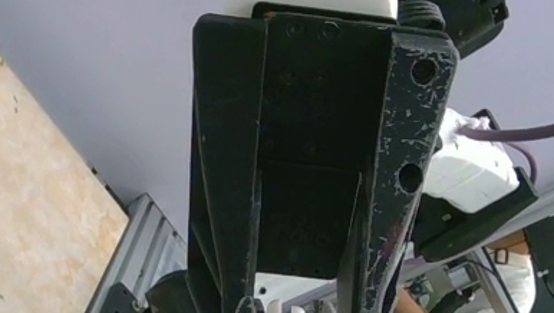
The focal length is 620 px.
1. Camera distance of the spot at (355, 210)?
20.5 centimeters.
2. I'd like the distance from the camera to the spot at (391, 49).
19.7 centimeters.
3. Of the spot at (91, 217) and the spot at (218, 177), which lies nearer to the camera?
The spot at (218, 177).
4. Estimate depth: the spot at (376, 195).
19.3 centimeters.
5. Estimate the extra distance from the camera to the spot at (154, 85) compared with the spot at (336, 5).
63.8 centimeters.
